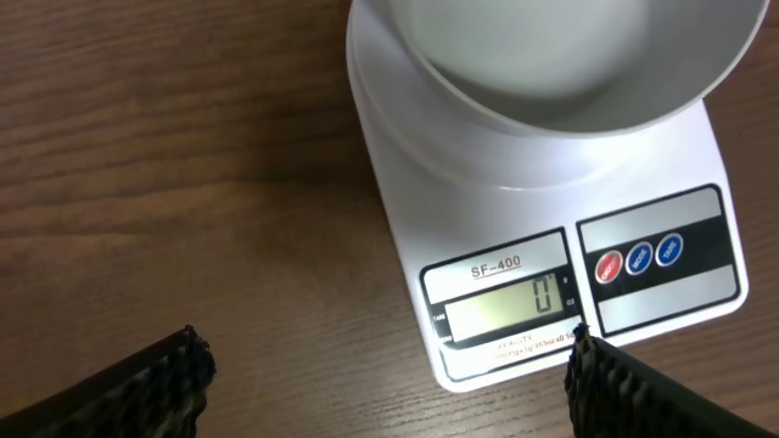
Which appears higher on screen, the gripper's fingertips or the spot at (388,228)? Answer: the spot at (388,228)
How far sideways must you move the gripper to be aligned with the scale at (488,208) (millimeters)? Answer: right: 43 millimeters
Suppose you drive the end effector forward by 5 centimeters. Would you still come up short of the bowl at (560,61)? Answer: yes
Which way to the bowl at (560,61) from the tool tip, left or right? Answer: right
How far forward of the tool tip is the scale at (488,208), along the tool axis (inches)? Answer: 3 inches
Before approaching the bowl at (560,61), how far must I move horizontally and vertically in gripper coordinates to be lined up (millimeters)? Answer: right: 70 millimeters, then up: 59 millimeters
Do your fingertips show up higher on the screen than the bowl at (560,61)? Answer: no
